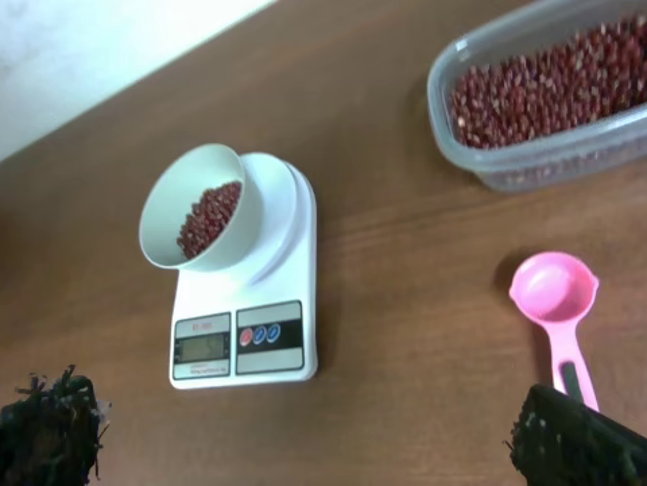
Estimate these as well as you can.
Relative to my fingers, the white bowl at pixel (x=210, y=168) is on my left.
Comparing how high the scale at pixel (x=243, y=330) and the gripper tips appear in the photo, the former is higher.
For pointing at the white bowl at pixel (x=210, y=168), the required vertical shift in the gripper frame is down.
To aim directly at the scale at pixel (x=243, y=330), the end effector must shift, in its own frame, down.
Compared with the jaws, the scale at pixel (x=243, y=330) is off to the left.
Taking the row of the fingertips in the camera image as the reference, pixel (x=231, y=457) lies below it.
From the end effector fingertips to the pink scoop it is 23.8 cm.
